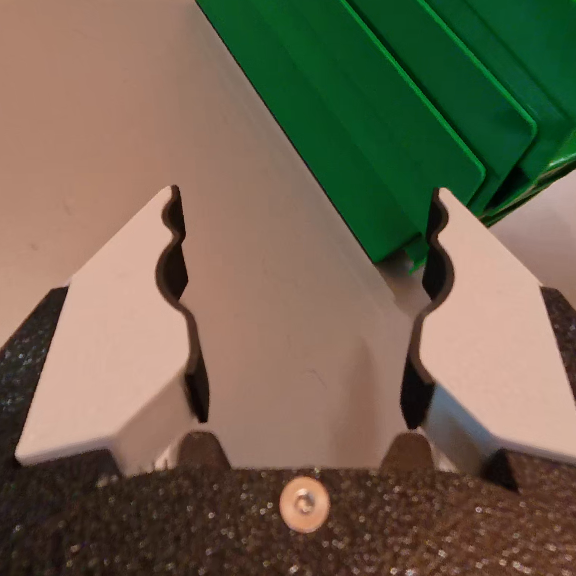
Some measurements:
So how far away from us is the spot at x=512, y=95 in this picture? About 147 millimeters from the camera.
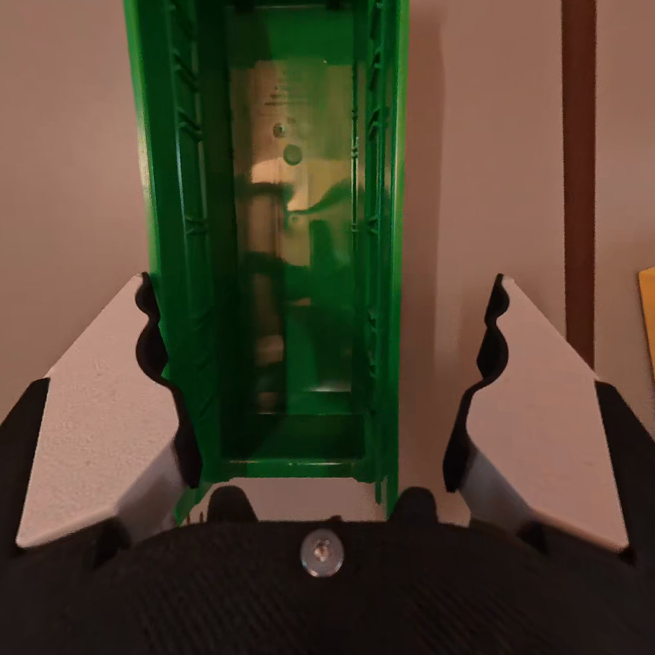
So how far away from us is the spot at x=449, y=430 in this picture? About 276 millimeters from the camera.
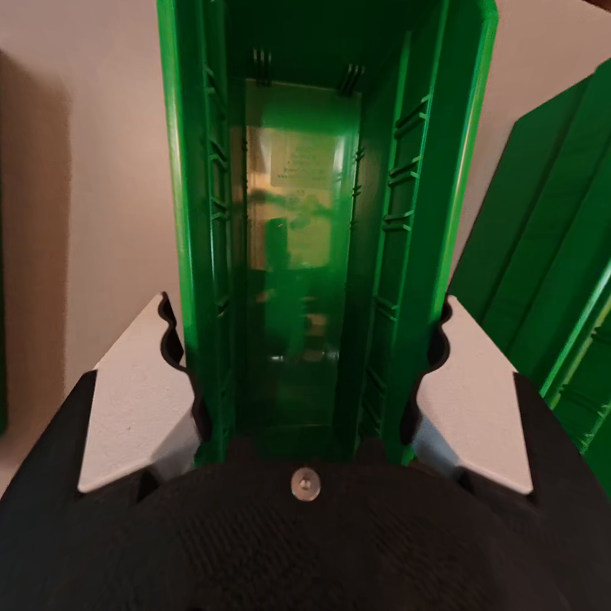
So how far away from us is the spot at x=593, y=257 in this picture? About 118 millimeters from the camera.
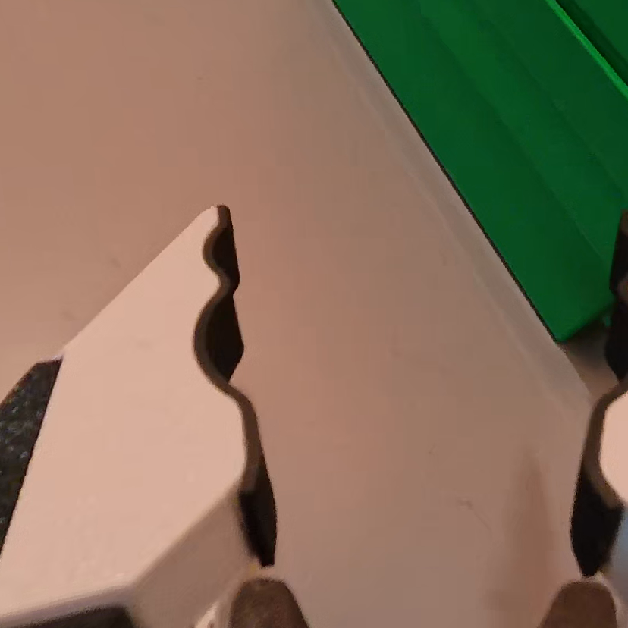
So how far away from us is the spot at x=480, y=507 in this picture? About 204 millimeters from the camera.
